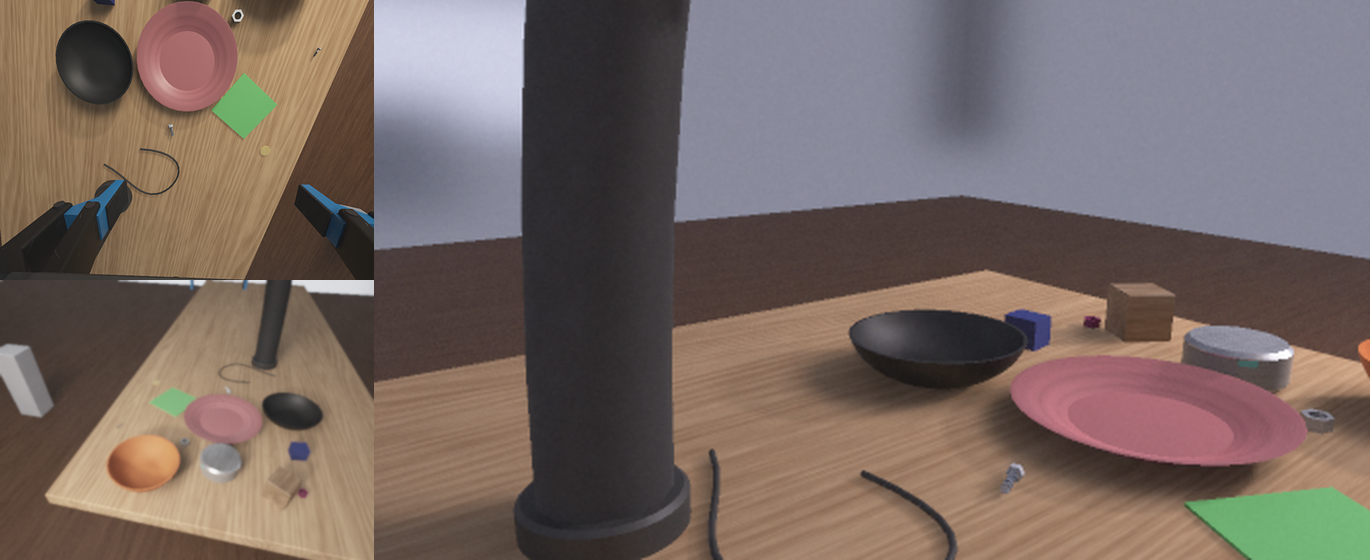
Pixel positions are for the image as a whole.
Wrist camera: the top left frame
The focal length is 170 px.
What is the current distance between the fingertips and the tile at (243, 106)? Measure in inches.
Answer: 12.0
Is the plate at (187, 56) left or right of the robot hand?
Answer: left
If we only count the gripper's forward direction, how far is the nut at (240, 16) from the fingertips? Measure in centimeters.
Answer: 28.3
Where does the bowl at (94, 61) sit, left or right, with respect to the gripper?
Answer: left
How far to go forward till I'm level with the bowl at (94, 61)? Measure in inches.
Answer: 11.2
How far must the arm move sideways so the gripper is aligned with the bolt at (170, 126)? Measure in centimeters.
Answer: 5.9 to the left
